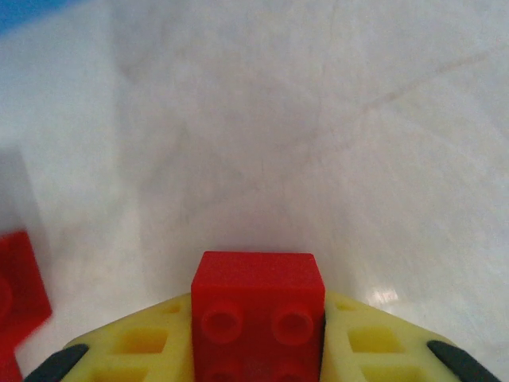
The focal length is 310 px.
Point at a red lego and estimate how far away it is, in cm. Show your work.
Position in the image: (258, 313)
Opposite edges: (192, 317), (324, 317)
Size in the image = 324 - 192 = 132 px
Physical size: about 3.0 cm
Depth = focal length * physical size / size in the image = 310 * 3.0 / 132 = 7.0 cm
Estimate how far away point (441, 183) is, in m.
0.088
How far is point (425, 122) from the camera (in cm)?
8.5
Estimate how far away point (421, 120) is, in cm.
8.5
